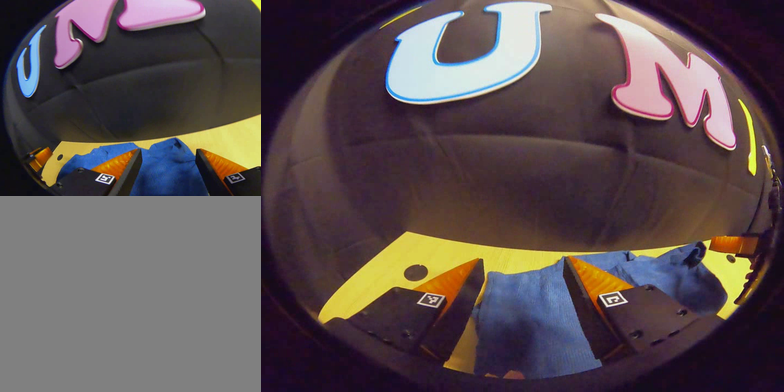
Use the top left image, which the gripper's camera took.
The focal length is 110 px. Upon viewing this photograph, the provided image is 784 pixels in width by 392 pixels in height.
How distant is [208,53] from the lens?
15.7cm

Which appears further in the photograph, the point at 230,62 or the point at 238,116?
the point at 238,116

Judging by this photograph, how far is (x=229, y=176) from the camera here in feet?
0.124

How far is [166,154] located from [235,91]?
0.246m

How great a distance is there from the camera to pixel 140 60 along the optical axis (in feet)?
0.665

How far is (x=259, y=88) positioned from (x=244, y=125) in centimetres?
13.8

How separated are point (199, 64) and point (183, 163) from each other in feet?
0.768

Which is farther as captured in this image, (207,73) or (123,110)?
(123,110)

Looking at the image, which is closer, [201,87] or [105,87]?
[201,87]

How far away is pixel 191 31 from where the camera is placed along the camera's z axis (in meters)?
0.145

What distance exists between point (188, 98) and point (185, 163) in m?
0.165

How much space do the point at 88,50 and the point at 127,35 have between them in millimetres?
92

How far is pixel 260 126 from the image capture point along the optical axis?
13.8 cm

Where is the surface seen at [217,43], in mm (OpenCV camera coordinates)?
(149, -128, 139)

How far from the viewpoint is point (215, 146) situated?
18.8 cm

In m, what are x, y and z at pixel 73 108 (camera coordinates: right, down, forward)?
(-0.184, 0.029, 0.322)

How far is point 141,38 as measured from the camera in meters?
0.179

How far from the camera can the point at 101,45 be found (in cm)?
20.3

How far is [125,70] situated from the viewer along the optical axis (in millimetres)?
221

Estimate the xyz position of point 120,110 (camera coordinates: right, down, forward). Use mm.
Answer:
(-25, 35, 282)

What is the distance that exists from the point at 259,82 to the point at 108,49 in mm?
374
